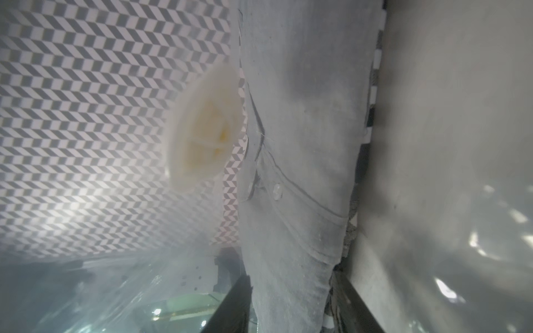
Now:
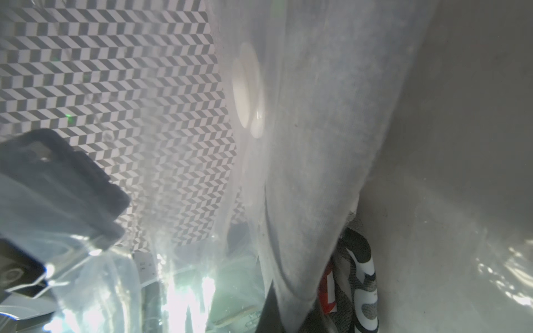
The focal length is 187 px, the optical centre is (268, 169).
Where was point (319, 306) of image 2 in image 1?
on the gripper
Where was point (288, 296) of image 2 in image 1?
moved
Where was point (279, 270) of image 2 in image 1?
moved
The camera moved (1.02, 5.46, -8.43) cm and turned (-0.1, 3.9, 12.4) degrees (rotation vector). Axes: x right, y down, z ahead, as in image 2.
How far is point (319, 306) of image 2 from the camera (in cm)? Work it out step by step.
Match in image 1: it moves with the camera, so can't triangulate
Depth by eye: about 6.8 cm
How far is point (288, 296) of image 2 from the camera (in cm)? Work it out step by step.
Match in image 1: it moved, so can't triangulate
Depth by eye: about 7.3 cm
